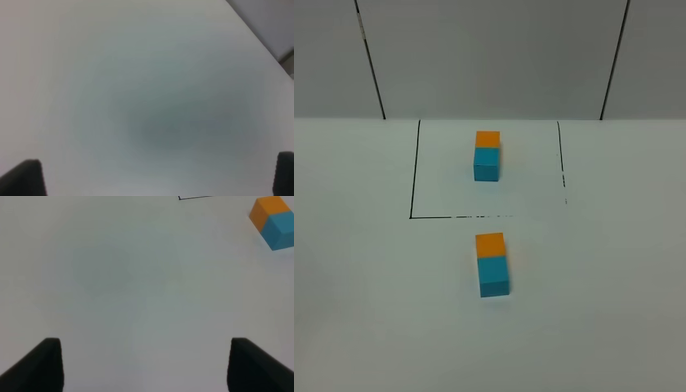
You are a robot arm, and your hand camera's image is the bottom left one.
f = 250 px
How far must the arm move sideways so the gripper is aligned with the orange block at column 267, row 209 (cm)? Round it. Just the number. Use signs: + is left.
-17
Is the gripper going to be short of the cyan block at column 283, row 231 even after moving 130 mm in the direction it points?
yes
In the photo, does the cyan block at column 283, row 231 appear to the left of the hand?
no
